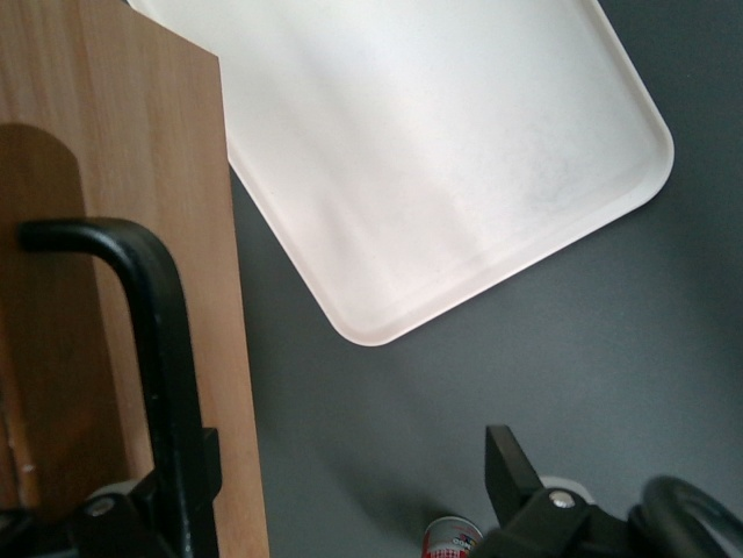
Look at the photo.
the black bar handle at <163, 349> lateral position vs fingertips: 0.04 m left
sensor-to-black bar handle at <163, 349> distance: 0.10 m
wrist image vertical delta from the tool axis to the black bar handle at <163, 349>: 0.05 m up
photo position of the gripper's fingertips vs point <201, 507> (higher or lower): higher
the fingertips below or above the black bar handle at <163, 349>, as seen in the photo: below
